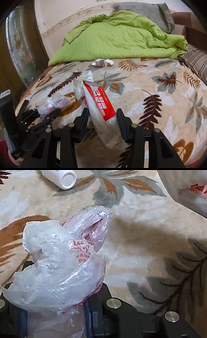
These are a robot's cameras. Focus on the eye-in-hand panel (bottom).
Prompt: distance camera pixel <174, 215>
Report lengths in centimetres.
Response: 21.9 centimetres

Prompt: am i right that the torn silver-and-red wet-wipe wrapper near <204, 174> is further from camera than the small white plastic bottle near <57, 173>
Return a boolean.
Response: false

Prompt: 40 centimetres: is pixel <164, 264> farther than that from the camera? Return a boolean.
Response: false

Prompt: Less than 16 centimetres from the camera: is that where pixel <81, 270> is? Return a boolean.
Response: true

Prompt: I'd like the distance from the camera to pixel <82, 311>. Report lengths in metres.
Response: 0.086 metres

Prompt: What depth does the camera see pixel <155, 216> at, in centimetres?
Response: 21.9 centimetres

